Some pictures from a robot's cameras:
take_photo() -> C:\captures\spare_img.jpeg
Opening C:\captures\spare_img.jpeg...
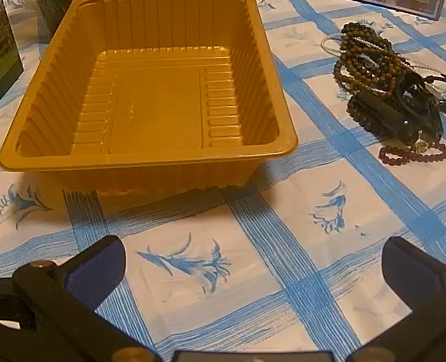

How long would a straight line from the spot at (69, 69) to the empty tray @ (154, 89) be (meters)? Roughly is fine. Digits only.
0.09

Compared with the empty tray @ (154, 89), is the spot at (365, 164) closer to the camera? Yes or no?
Yes

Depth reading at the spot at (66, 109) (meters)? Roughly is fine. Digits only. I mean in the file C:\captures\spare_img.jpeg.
0.36

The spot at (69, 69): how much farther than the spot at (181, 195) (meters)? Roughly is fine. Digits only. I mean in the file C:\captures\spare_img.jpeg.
0.05

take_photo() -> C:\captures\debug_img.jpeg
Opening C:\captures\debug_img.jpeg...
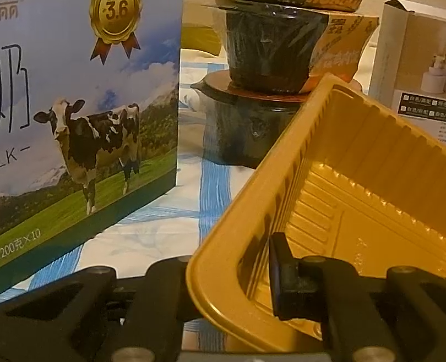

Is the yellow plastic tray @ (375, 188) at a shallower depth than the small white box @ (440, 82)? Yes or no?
Yes

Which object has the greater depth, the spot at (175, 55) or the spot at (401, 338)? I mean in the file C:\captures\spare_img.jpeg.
spot at (175, 55)

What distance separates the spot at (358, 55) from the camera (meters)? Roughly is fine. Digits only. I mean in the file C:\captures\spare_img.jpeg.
0.44

